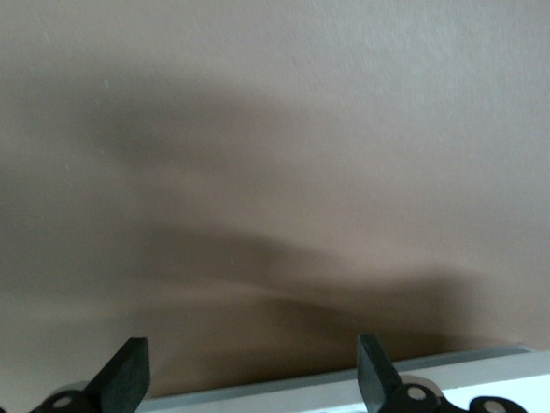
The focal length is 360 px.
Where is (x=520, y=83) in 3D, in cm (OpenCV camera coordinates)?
(12.4, -6.2, 18.0)

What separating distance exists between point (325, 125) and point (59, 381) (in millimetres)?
253

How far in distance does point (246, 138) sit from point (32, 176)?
122 mm

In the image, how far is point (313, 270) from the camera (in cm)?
22.0

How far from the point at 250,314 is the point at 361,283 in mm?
73

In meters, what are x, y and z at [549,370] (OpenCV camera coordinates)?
(0.151, 0.090, 0.196)

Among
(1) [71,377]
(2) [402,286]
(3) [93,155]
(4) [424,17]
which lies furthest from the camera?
(1) [71,377]

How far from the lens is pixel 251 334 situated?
0.238 m

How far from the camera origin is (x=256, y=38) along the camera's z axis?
175 mm

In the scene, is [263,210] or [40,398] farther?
[40,398]

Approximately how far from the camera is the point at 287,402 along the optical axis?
0.763 feet

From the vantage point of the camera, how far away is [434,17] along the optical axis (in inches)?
6.70

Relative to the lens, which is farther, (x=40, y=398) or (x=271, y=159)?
(x=40, y=398)

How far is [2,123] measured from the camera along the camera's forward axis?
0.624 ft

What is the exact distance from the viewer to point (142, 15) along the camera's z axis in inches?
6.76

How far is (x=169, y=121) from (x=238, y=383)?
18.4cm

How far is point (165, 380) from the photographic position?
0.254 metres

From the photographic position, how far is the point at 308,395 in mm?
234

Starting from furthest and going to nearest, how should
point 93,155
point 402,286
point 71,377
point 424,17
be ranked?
point 71,377 → point 402,286 → point 93,155 → point 424,17

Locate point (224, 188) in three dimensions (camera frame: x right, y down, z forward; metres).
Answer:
(-0.028, -0.010, 0.202)

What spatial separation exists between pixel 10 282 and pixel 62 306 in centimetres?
3.3

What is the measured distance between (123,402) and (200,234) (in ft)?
0.331
